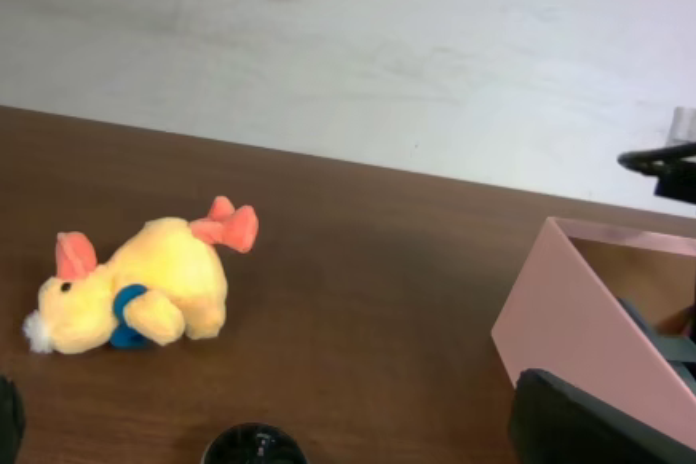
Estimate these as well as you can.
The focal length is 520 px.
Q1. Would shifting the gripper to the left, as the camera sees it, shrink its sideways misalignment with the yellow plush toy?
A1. yes

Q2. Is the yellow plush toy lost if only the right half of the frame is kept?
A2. yes

